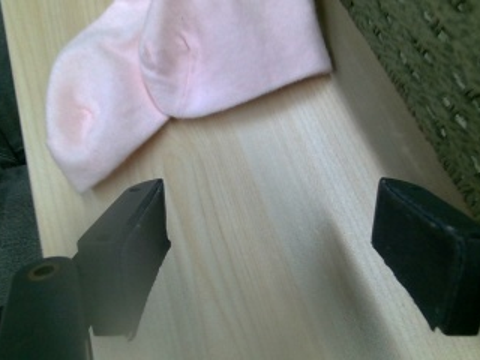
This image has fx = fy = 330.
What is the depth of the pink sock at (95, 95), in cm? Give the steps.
True size ≈ 4.8 cm
Edge pixels: (46, 104), (144, 88)
Size in pixels = √((144 − 46)² + (104 − 88)²) = 99 px
Depth = focal length × true size ÷ size in pixels = 330 × 4.8 ÷ 99 = 16.0 cm
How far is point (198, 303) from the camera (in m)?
0.142
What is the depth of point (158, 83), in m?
0.155
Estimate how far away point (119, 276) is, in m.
0.067
